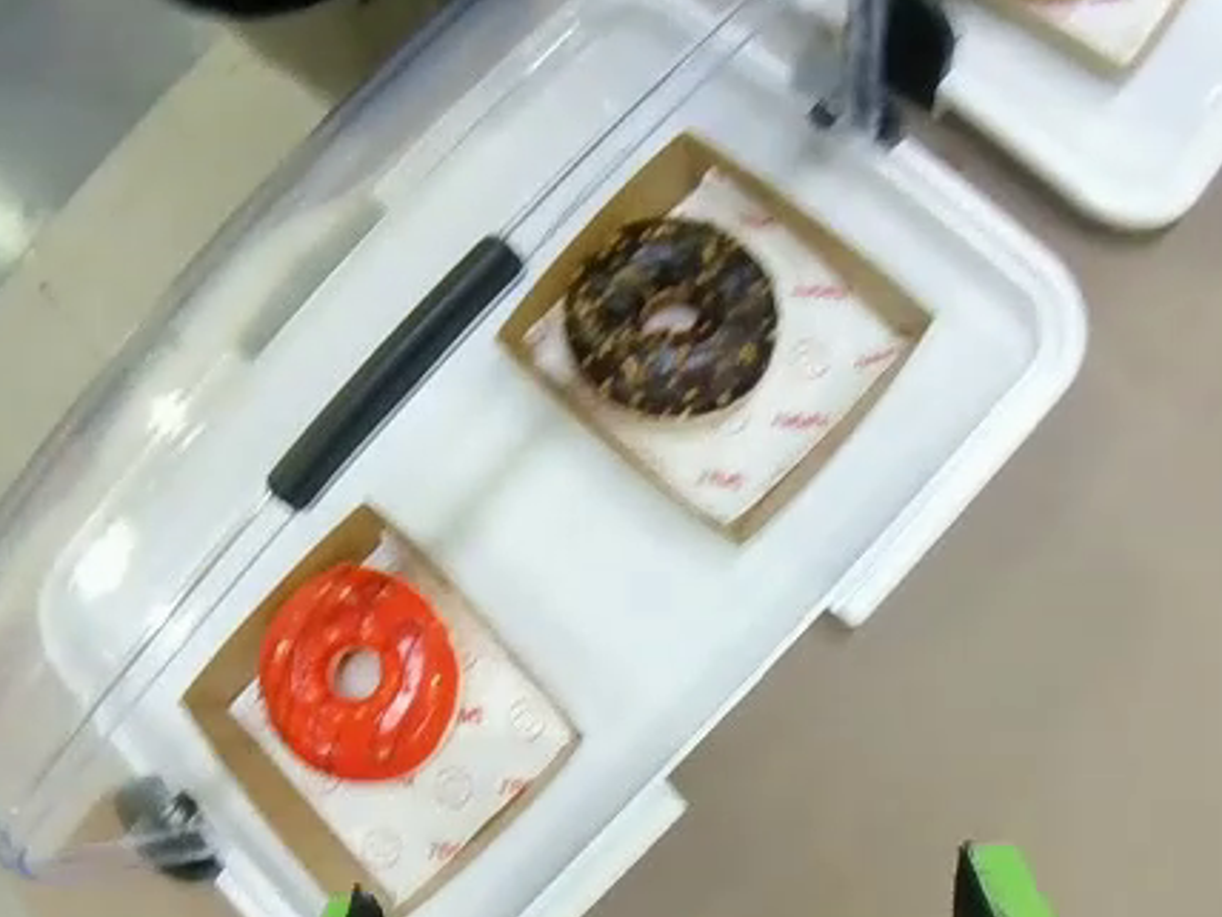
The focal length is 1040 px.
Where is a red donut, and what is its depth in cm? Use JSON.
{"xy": [346, 612], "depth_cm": 43.8}
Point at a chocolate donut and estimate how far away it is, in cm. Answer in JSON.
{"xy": [666, 264], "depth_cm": 43.0}
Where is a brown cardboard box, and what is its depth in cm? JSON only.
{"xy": [672, 172], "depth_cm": 44.3}
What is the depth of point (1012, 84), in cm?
42.3
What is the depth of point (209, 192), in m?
1.536
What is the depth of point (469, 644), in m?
0.445
